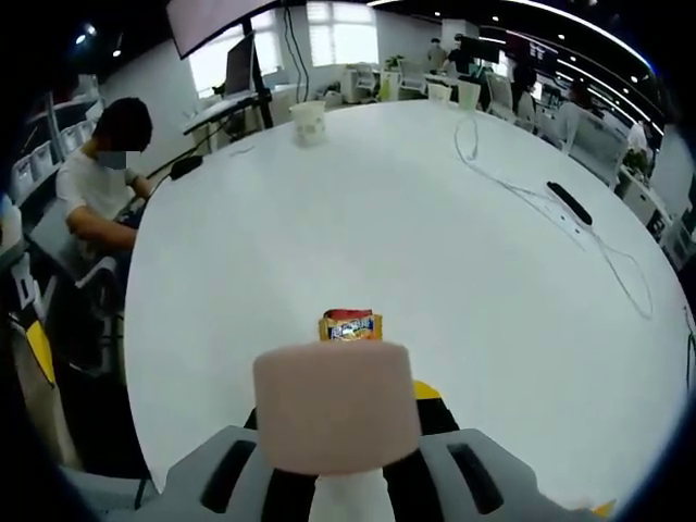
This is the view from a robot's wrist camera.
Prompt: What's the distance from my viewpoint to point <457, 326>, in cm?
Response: 16.5 cm

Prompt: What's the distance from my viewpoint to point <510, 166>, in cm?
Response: 34.1 cm

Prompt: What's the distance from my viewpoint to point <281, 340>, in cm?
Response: 16.7 cm

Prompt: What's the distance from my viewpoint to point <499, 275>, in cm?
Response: 19.1 cm

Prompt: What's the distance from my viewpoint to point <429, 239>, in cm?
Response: 22.4 cm

